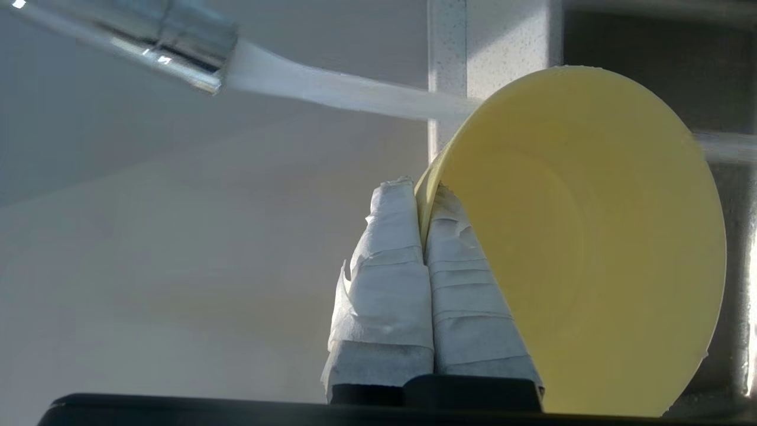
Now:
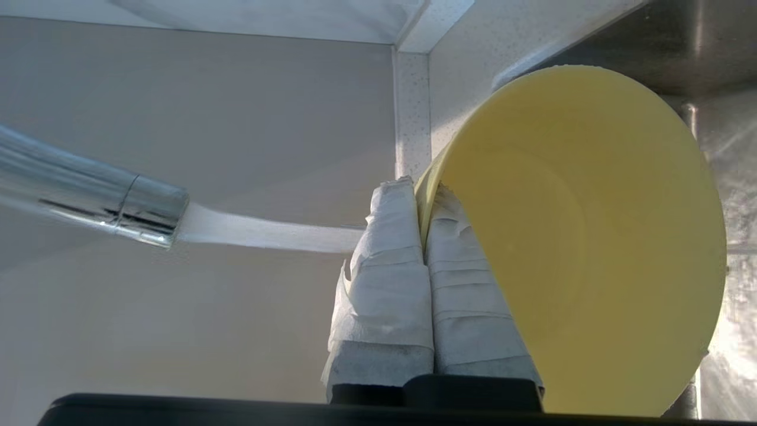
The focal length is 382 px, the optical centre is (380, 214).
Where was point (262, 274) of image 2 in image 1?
[287, 209]
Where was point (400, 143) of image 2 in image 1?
[432, 74]
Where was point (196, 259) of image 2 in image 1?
[219, 192]
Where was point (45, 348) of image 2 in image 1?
[71, 277]
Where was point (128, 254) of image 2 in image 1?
[149, 185]
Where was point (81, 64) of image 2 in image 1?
out of view
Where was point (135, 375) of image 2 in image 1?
[160, 308]
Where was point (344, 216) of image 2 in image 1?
[372, 151]
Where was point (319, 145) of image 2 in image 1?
[346, 74]
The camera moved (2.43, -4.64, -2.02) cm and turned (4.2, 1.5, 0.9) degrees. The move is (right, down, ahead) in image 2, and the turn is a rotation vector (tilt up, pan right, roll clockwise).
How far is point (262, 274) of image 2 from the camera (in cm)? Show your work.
In image 1: (287, 209)
Lens distortion: small
With the camera's turn undone = (287, 209) rotated by (-4.2, -1.5, -0.9) degrees = (276, 239)
Shift in y = 239 − 274 = -35 px
Pixels from centre = 239 − 214 = 25 px
Depth = (focal length × move down − pixels from centre × move ahead) / shift = (382 × (-4.64) − 25 × (-2.02)) / (-35) = (-1772.48 − (-50.5)) / (-35) = -1721.98 / (-35) = 49.2 cm
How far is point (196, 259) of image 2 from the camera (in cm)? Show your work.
In image 1: (219, 192)
Lens distortion: small
With the camera's turn undone = (219, 192) rotated by (-4.2, -1.5, -0.9) degrees = (207, 223)
Shift in y = 223 − 259 = -36 px
Pixels from centre = 223 − 214 = 9 px
Depth = (focal length × move down − pixels from centre × move ahead) / shift = (382 × (-4.64) − 9 × (-2.02)) / (-36) = (-1772.48 − (-18.18)) / (-36) = -1754.3 / (-36) = 48.7 cm
